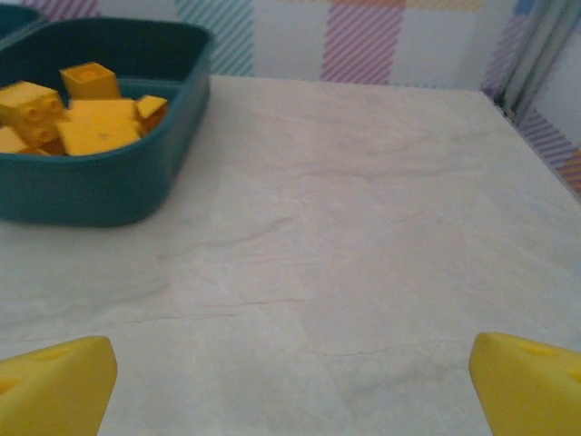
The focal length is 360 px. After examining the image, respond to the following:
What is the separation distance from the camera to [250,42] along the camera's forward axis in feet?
1.401

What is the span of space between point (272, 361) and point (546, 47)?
18.69 inches

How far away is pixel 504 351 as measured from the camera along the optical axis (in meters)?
0.080

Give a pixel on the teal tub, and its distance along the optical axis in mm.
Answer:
(100,187), 209 mm

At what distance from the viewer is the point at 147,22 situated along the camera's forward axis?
35.3 centimetres

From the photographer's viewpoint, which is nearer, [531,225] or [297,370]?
[297,370]

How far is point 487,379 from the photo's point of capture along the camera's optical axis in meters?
0.086

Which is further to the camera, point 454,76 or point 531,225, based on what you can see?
point 454,76

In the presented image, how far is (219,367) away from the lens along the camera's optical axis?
177mm

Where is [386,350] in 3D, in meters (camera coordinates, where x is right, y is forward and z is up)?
(0.053, 0.189, -0.070)

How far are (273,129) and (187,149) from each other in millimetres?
91

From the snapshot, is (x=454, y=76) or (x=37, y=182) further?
(x=454, y=76)

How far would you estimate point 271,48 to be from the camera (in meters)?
0.432

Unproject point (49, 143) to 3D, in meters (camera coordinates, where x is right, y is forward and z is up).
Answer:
(-0.174, 0.259, 0.056)

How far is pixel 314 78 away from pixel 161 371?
0.394 m

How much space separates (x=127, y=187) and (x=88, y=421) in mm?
159

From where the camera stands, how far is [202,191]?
0.898ft

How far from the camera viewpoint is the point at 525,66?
1.426 ft
